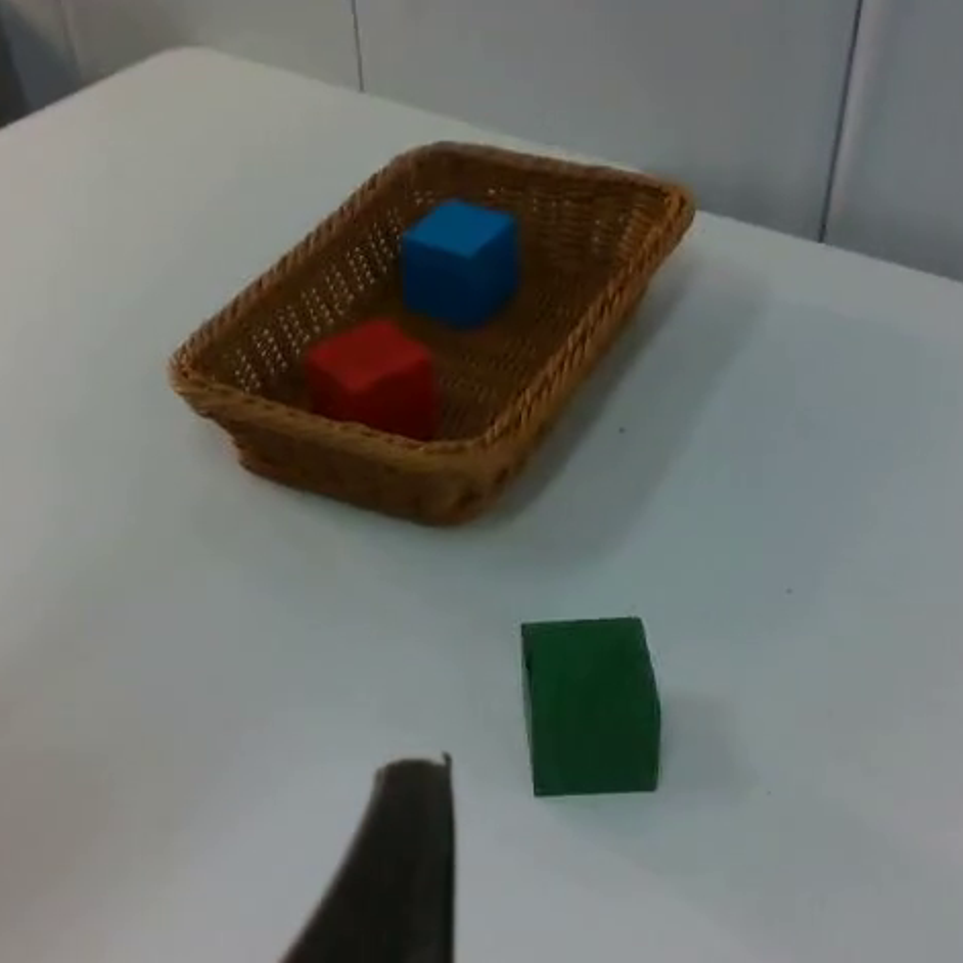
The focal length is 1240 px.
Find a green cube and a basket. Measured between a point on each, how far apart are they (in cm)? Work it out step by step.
Green cube: at (587, 702), depth ~ 47.1 cm
Basket: at (424, 483), depth ~ 59.2 cm
Gap across the image ~ 10.4 cm
Depth gap = 59.2 - 47.1 = 12.1 cm
Distance = sqrt(gap across the image**2 + depth gap**2) = sqrt(10.4**2 + 12.1**2) = 16.0 cm
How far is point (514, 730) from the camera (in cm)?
52.5
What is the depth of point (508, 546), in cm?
60.7
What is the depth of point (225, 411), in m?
0.606
